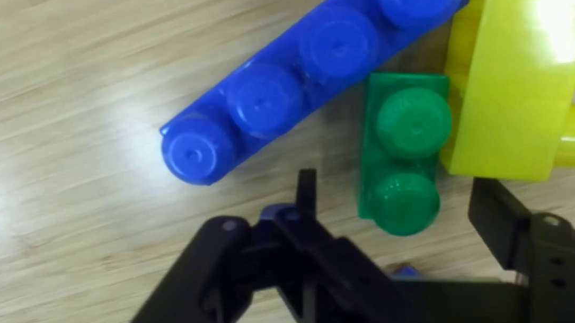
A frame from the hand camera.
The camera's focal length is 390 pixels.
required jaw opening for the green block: 30 mm
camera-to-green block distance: 134 mm
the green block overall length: 62 mm
